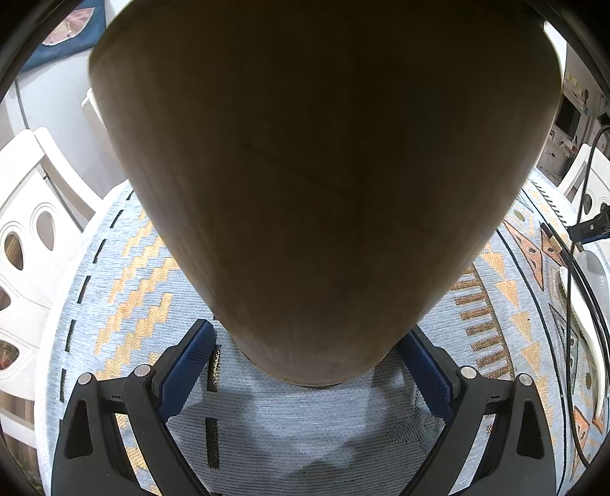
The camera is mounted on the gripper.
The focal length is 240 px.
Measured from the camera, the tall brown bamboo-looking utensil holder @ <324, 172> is 3.1cm away.
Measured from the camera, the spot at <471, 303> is 13.2cm away.
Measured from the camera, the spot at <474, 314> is 12.7cm away.
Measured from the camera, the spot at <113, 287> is 13.8cm away.
